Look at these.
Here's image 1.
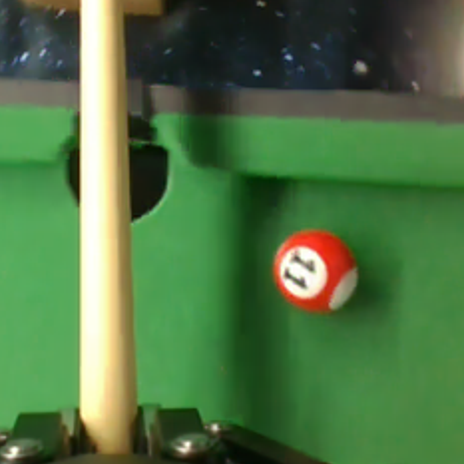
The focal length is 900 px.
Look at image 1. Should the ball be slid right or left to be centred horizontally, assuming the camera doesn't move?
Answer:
left
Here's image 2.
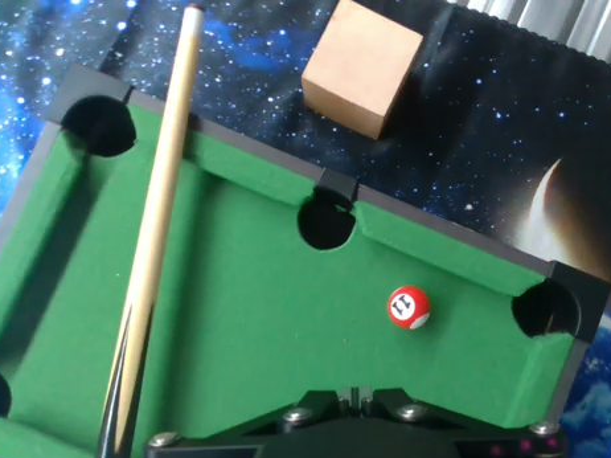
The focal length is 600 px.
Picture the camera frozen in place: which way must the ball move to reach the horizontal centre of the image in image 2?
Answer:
left
